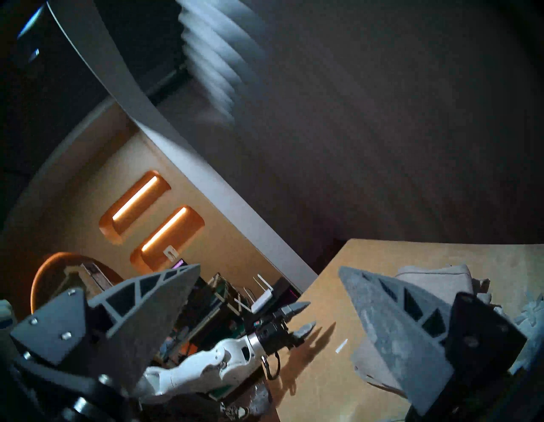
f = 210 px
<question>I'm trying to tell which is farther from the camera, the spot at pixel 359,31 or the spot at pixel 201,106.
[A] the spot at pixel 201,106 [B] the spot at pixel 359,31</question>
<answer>A</answer>
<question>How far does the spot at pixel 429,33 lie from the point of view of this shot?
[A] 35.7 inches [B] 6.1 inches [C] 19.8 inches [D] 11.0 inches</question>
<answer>C</answer>
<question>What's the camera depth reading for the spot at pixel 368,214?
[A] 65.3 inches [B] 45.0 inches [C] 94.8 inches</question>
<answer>A</answer>
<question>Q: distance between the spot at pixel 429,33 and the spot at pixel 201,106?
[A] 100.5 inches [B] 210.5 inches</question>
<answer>A</answer>
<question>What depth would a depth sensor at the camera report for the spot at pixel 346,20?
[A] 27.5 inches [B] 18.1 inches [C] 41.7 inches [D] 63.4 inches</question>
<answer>A</answer>
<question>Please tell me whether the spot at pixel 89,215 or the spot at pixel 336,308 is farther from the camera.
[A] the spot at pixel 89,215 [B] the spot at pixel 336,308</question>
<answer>A</answer>
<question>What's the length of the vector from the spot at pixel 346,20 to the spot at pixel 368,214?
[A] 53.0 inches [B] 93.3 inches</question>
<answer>A</answer>
